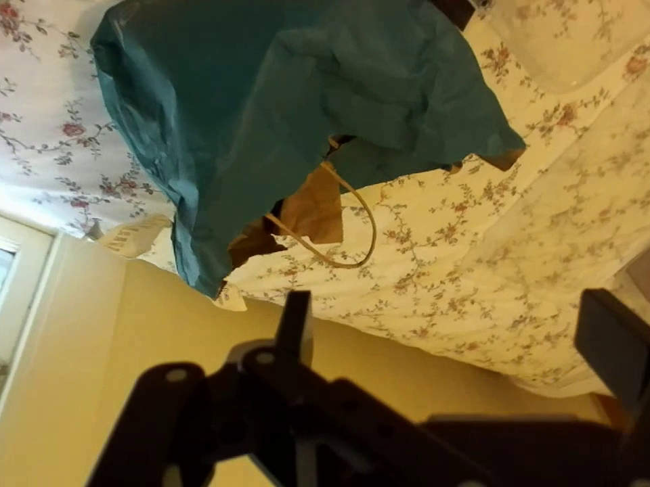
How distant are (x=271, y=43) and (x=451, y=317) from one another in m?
0.82

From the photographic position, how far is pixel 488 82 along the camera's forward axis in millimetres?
698

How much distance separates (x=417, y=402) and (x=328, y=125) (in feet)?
3.27

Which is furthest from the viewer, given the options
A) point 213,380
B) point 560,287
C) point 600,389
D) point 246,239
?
point 600,389

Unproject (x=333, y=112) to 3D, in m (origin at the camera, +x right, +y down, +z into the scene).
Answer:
(0.008, -0.116, 0.439)

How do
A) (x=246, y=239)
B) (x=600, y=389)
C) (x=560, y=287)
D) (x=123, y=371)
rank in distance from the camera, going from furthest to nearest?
1. (x=600, y=389)
2. (x=560, y=287)
3. (x=123, y=371)
4. (x=246, y=239)

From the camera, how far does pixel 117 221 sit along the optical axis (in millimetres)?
773

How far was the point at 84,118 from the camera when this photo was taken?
2.134 feet

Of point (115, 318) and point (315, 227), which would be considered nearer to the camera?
point (315, 227)

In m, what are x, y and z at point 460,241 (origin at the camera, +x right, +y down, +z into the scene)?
(0.252, -0.004, 0.910)

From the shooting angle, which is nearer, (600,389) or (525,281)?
(525,281)

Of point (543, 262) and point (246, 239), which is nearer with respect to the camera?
point (246, 239)

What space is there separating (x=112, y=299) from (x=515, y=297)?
0.81 m

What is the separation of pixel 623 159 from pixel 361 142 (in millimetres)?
578

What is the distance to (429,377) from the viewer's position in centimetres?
133.6

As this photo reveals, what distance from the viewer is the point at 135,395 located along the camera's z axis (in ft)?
0.34

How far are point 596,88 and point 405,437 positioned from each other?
814 millimetres

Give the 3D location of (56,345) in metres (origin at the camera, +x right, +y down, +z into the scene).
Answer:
(-0.437, 0.167, 0.840)

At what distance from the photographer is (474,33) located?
64.6 cm

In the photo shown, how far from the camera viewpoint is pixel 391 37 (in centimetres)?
38.9

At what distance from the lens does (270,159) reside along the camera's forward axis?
0.38m

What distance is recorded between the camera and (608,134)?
803 millimetres

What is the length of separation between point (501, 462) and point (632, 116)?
2.895 feet
